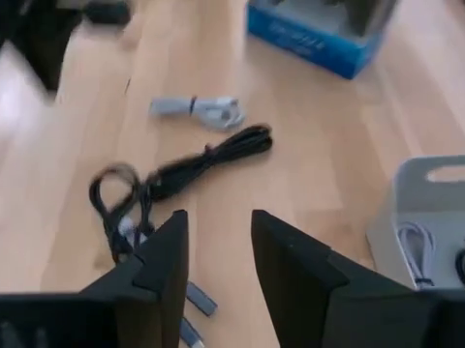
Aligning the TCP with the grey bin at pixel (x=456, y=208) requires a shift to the right.
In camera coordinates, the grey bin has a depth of 10.7 inches.
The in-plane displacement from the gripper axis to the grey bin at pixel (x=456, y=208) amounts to 8.6 inches to the right and 2.7 inches down.
